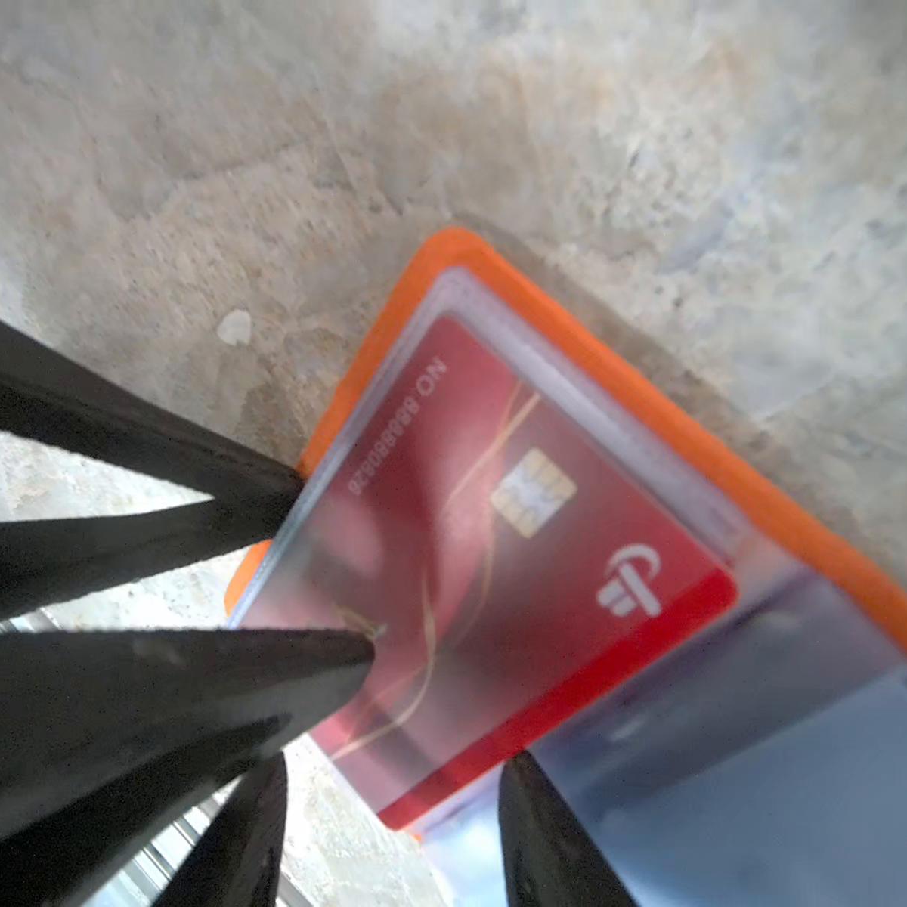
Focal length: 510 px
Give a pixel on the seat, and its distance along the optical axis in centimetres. no seat visible
Give the pixel coordinates of the gold chip. x=533, y=490
